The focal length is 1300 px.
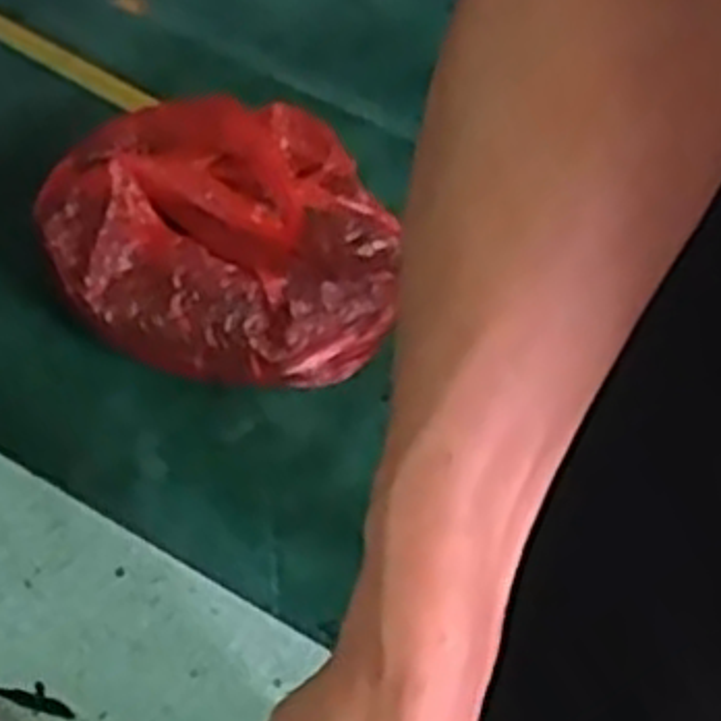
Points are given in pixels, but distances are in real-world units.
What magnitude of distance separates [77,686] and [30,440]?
1.007 m

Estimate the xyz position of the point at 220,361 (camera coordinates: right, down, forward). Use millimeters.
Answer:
(-161, 2, 1487)

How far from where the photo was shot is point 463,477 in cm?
33.9

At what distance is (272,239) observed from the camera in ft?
4.918

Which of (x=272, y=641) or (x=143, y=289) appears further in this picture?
(x=143, y=289)

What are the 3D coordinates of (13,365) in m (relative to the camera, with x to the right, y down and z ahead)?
(-0.400, 0.006, 1.481)

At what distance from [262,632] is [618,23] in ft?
0.791

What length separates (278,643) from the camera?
0.458 meters

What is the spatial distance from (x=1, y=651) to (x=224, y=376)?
106.2cm

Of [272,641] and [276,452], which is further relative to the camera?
[276,452]

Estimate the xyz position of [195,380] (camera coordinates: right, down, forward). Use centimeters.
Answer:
(-19.1, 2.3, 150.1)

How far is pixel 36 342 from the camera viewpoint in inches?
59.27

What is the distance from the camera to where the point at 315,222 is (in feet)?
5.125

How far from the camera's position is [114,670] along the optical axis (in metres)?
0.445

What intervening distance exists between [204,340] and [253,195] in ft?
0.599

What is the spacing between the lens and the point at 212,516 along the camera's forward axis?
138.1cm

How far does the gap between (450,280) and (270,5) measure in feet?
5.820

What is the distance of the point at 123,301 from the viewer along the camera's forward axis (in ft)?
4.831

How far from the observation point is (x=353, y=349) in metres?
1.529

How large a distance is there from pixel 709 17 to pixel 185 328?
1.164 m
